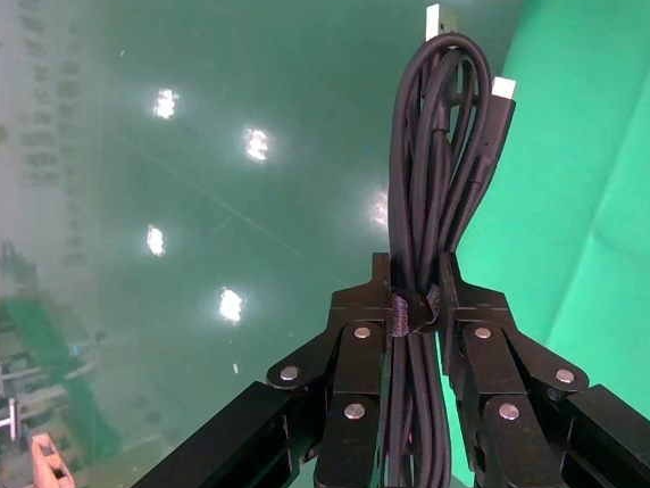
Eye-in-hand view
- Which would the camera see as farther away: the point at (627, 458) or the point at (581, 315)?
- the point at (581, 315)
- I'd like the distance from the camera to the point at (268, 426).
- 3.8 inches
- What's the range from the camera to the point at (348, 440)?
- 3.4 inches
- From the camera's point of view, is the point at (297, 427) or the point at (614, 331) farther away?
- the point at (614, 331)
